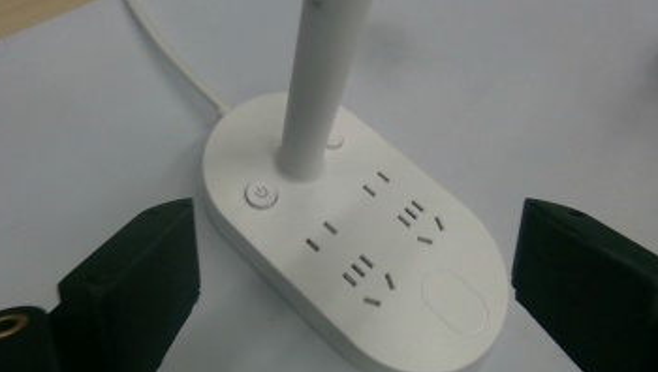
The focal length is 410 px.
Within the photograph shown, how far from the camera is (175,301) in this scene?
0.274ft

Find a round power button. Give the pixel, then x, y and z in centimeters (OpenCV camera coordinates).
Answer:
(260, 194), at (-3.4, 0.4, 20.1)

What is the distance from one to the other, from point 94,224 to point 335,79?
15.1cm

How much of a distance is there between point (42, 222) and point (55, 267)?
0.089 ft

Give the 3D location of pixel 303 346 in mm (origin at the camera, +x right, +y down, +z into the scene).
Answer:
(-13, 80, 200)

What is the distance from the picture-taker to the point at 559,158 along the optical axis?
0.966ft

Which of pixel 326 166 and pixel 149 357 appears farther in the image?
pixel 326 166

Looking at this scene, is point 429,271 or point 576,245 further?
point 429,271

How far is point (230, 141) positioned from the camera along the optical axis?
0.708 feet

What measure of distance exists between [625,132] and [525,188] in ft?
0.387

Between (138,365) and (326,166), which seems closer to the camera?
(138,365)

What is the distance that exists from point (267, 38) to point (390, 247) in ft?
0.608

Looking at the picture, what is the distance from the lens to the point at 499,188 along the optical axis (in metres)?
0.271

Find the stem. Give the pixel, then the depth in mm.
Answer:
(314, 89), 155 mm

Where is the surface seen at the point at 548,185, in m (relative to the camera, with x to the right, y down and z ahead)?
(0.149, -0.001, 0.281)

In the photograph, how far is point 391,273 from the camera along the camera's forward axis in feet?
0.642

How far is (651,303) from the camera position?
0.219ft

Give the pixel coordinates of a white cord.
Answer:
(168, 55)

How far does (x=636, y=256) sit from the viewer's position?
0.073 m

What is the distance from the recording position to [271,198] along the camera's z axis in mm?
202
